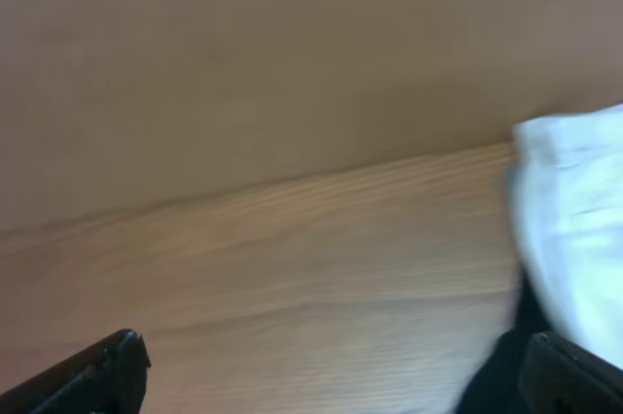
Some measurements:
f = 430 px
Which sideways direction, as seen in the image, moves the gripper toward the black garment at (491, 410)?
a) left b) right
b)
Up or down: which image direction moves the gripper toward the black garment at (491, 410)?
a) down b) up
a)
